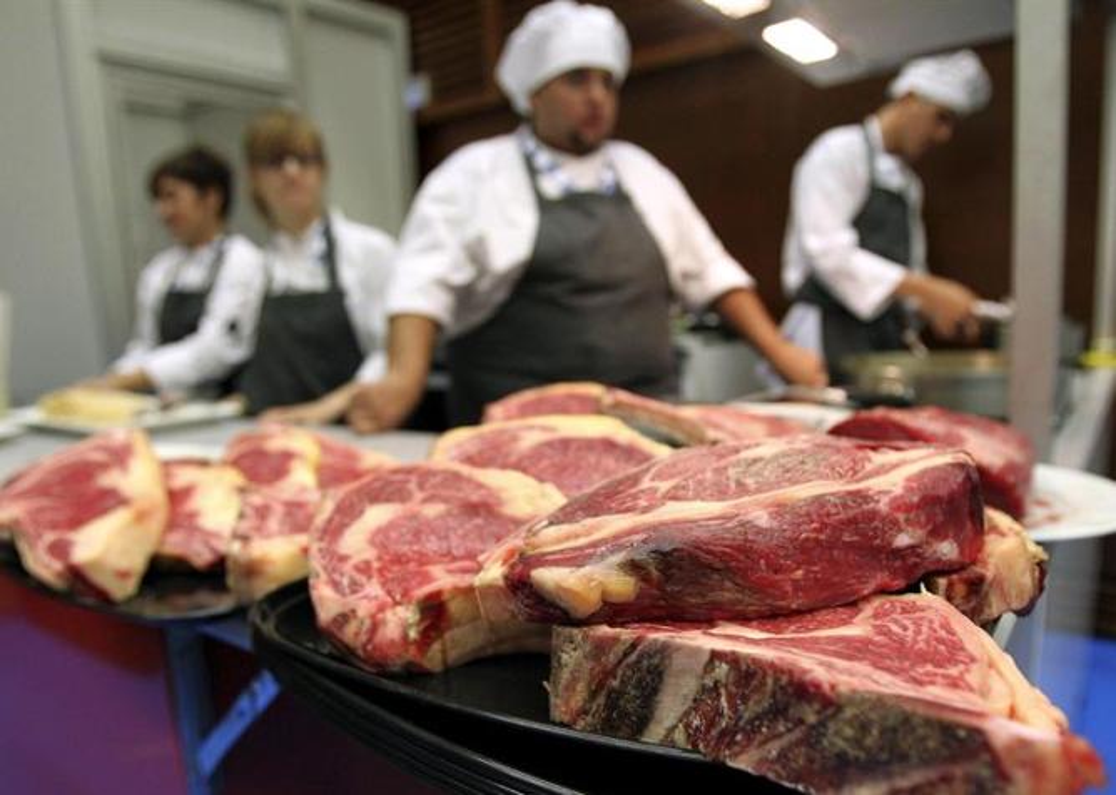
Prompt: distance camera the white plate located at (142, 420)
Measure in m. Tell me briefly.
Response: Looks like 2.12 m.

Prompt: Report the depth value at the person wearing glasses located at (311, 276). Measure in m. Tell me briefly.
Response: Somewhere near 2.61 m.

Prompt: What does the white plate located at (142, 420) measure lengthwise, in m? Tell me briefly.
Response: 0.45 m.

